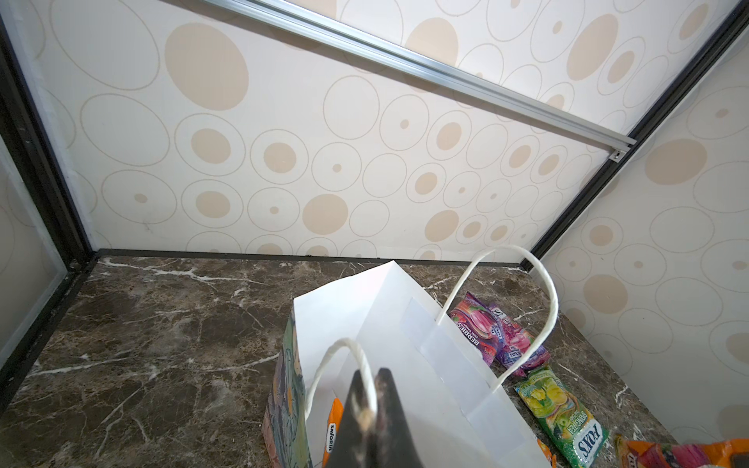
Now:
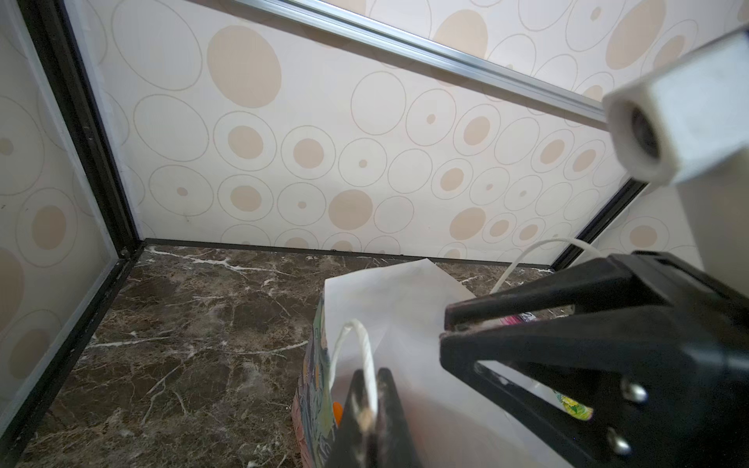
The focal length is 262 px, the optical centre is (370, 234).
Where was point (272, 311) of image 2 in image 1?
[243, 323]
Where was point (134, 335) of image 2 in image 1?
[85, 358]
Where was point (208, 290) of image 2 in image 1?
[172, 304]
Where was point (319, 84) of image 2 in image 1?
[289, 87]
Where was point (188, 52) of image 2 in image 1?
[142, 49]
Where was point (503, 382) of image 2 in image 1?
moved
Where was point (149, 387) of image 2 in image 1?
[104, 415]
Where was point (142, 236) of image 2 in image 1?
[95, 247]
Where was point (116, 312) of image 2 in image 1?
[64, 334]
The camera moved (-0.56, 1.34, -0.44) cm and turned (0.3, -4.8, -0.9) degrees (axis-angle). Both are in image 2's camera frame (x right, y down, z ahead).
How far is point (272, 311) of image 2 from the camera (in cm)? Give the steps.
In image 1: (243, 323)
Lens distortion: small
Corrected for the turn = (243, 323) rotated by (-0.3, 4.8, 0.9) degrees = (268, 320)
Disparity in y = 320 - 311 = 9 px, too small to triangulate
Depth by eye ≈ 47.5 cm
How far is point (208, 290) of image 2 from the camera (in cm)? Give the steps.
In image 1: (172, 304)
Lens distortion: small
Corrected for the turn = (172, 304) rotated by (-0.3, 4.8, 0.9) degrees = (203, 299)
Disparity in y = 299 - 290 = 9 px, too small to triangulate
Depth by eye ≈ 46.9 cm
